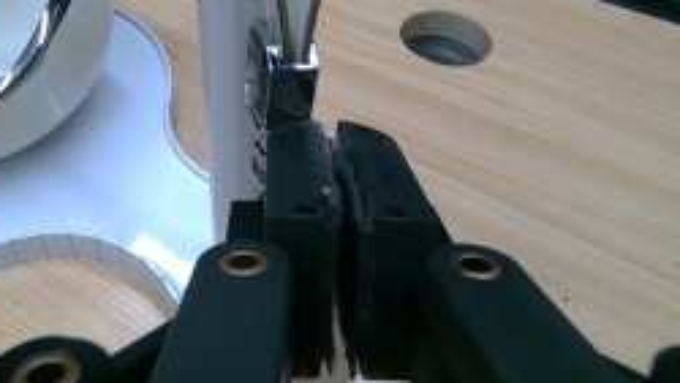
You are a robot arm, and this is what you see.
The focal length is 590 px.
Operator: The surface at [77, 316] nearer to the lens than the surface at [382, 175]?
Robot: no
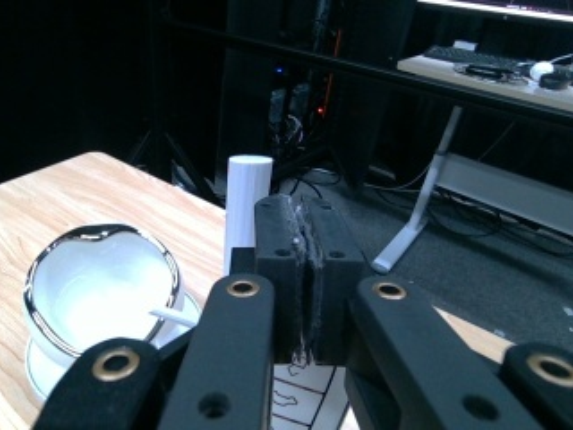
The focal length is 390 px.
Operator: The surface at [299, 303] nearer to the lens than the surface at [156, 68]?
Robot: yes
